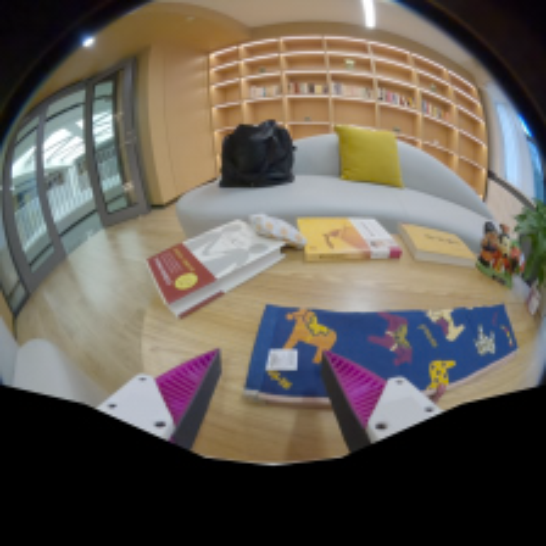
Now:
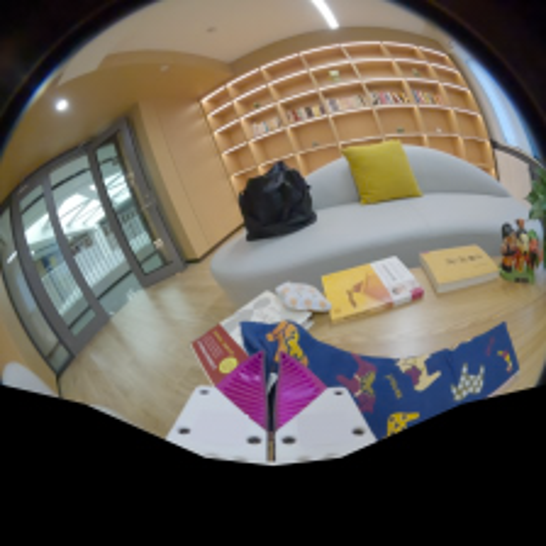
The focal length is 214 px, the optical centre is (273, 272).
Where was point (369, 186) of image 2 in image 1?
[353, 164]
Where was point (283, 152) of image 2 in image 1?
[274, 119]
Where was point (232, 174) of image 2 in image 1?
[217, 129]
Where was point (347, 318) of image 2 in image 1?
[322, 257]
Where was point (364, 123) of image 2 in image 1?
[363, 113]
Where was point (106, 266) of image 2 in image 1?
[72, 204]
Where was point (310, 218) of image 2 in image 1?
[288, 177]
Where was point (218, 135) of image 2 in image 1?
[214, 89]
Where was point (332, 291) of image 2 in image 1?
[308, 232]
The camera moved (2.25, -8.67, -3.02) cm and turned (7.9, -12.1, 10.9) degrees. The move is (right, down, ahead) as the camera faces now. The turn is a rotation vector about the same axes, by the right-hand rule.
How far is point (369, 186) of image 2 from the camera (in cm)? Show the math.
In image 1: (353, 164)
Lens distortion: too large to triangulate
Depth ≈ 106.0 cm
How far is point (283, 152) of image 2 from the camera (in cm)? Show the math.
In image 1: (274, 119)
Lens distortion: too large to triangulate
Depth ≈ 257.5 cm
